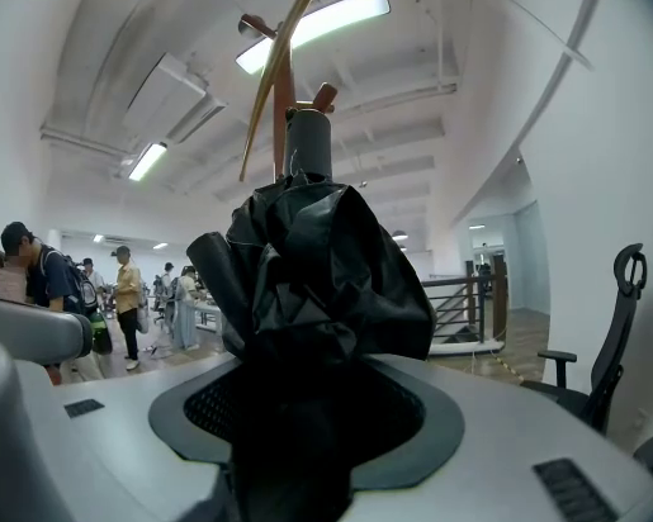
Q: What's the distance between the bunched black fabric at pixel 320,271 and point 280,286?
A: about 0.02 m
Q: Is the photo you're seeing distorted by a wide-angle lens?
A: Yes, the view has a strong wide-angle look, with the walls and ceiling appearing bent.
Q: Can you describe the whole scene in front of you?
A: I'm in a large white indoor space with ceiling lights and exposed beams. Dark, shiny bunched material fills the middle of my view, with a wooden piece above it. Several people are standing on the left, and there's a black office chair on the right.
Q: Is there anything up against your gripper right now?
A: There's dark, bunched material right in front of my gripper, but I can't tell for certain whether I'm gripping it.
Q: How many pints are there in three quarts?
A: Six pints
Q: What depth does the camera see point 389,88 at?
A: about 1.83 m
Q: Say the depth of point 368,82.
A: about 1.78 m
